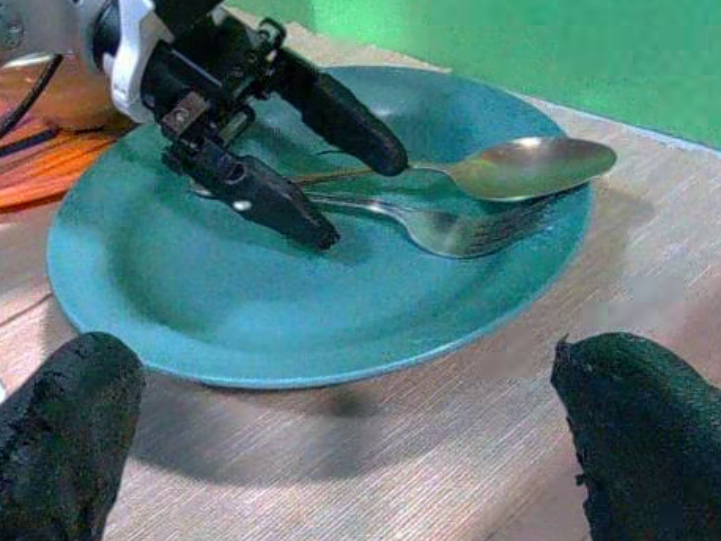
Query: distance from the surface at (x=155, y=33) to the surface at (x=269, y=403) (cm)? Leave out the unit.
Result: 14.6
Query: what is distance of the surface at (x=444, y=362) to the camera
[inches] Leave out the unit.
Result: 9.4
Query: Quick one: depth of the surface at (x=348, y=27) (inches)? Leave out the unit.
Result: 18.8
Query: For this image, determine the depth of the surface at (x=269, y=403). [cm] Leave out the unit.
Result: 22.9
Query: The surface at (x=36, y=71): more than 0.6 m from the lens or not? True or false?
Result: False
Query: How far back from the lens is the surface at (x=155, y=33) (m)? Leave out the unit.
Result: 0.239
